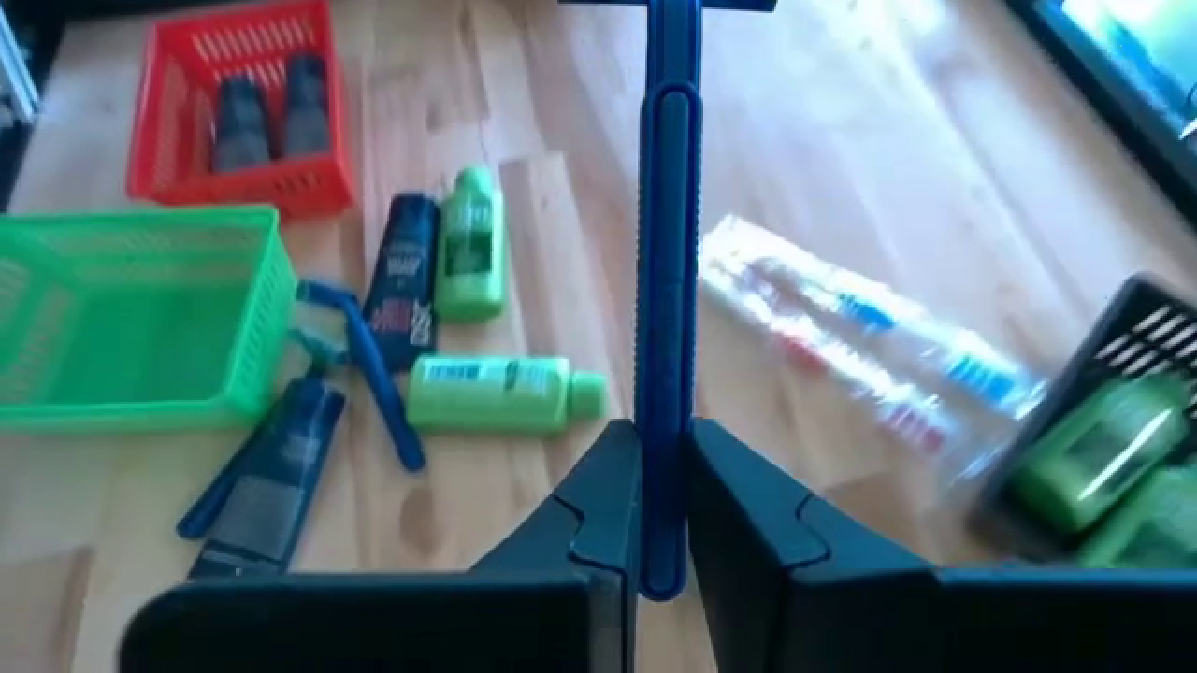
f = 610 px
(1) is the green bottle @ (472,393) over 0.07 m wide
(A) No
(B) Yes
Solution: A
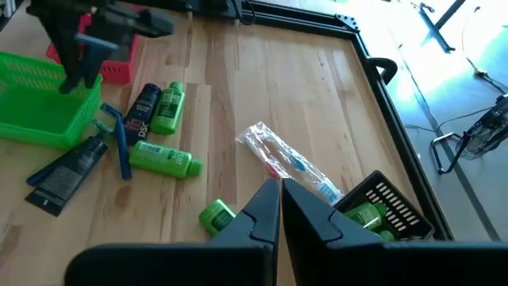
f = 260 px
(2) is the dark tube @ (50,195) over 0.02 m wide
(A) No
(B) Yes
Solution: B
